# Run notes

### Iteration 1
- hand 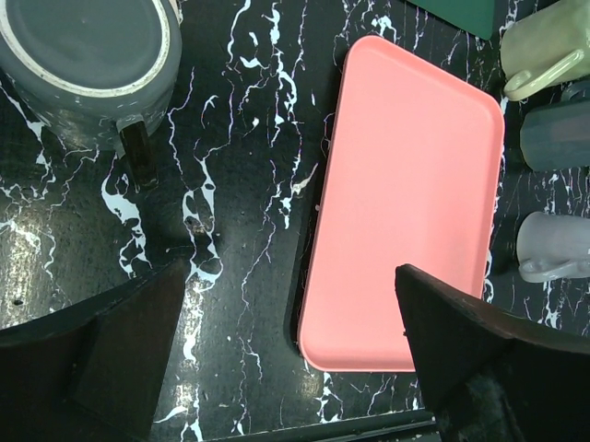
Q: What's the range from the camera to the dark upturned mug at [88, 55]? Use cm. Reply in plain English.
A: It's about 16.2cm away.
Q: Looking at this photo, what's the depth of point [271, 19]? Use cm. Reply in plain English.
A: It's 29.7cm away.
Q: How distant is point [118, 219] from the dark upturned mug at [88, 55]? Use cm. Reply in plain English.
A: It's about 11.8cm.

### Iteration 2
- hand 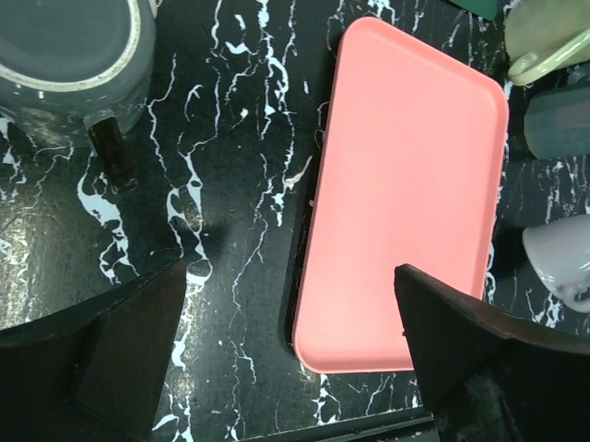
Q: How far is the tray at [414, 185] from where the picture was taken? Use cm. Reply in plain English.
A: About 35.0cm from the camera.
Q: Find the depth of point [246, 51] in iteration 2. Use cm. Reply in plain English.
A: It's about 27.1cm away.
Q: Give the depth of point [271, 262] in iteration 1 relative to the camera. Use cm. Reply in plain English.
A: I'd estimate 30.1cm.
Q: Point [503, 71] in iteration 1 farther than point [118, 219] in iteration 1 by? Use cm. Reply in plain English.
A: 17.9cm farther.
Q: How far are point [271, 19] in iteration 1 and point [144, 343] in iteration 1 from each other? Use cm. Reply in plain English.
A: I'd say 28.2cm.
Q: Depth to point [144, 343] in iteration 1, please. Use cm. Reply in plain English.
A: It's roughly 10.6cm from the lens.
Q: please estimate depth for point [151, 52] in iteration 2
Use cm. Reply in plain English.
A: Somewhere near 16.8cm.
